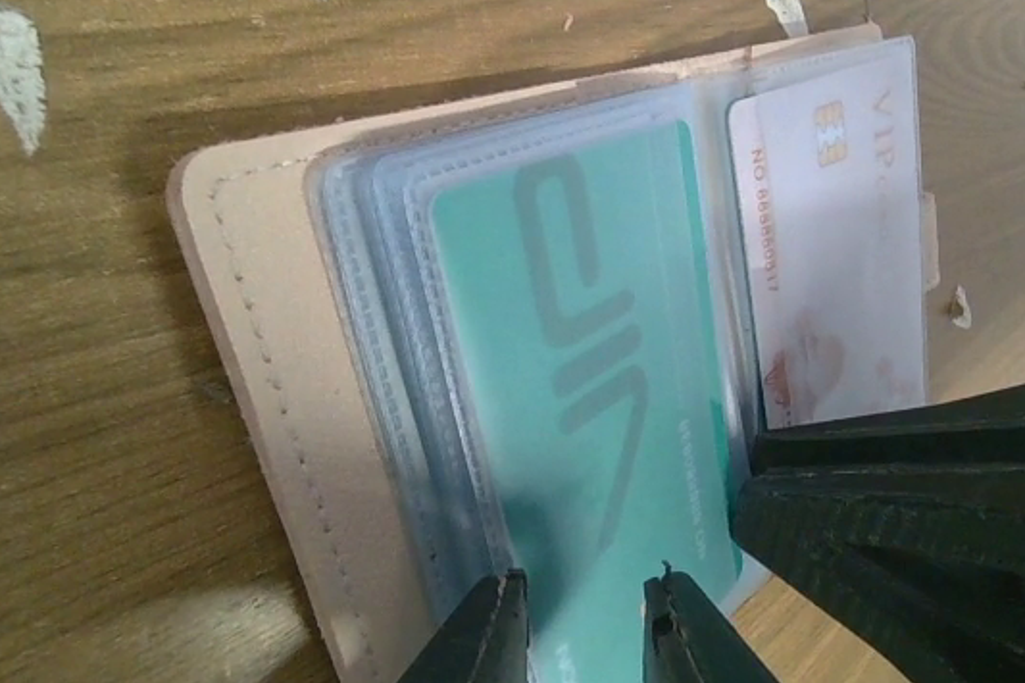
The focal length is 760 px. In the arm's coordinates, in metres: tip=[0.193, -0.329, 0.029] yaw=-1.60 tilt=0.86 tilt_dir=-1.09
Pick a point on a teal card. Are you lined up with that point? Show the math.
Teal card: pixel (572, 256)
Spot straight below the gripper: (535, 602)
Gap right in the picture ~ 0.005 m
Gap up in the picture ~ 0.047 m
Picture right, in the arm's axes = (cos(yaw), sin(yaw)) = (cos(-1.60), sin(-1.60)) = (-0.029, -1.000)
Picture up, in the arm's axes = (-sin(yaw), cos(yaw)) = (1.000, -0.029)
Move = gap right * picture right + gap up * picture up = 0.005 * (-0.029, -1.000) + 0.047 * (1.000, -0.029) = (0.047, -0.006) m
Target = tip + move = (0.193, -0.329) + (0.047, -0.006) = (0.240, -0.335) m
Length of the move = sqrt(0.047**2 + (-0.006)**2) = 0.047 m
Lined up (within 0.02 m)? 0.047 >= 0.02, so no
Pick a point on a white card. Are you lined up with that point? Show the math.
White card: pixel (824, 147)
Spot straight below the gripper: (535, 602)
Gap right in the picture ~ 0.069 m
Gap up in the picture ~ 0.069 m
Picture right, in the arm's axes = (cos(yaw), sin(yaw)) = (cos(-1.60), sin(-1.60)) = (-0.029, -1.000)
Picture up, in the arm's axes = (-sin(yaw), cos(yaw)) = (1.000, -0.029)
Move = gap right * picture right + gap up * picture up = 0.069 * (-0.029, -1.000) + 0.069 * (1.000, -0.029) = (0.067, -0.071) m
Target = tip + move = (0.193, -0.329) + (0.067, -0.071) = (0.260, -0.400) m
Length of the move = sqrt(0.067**2 + (-0.071)**2) = 0.098 m
Lined up (within 0.02 m)? 0.098 >= 0.02, so no
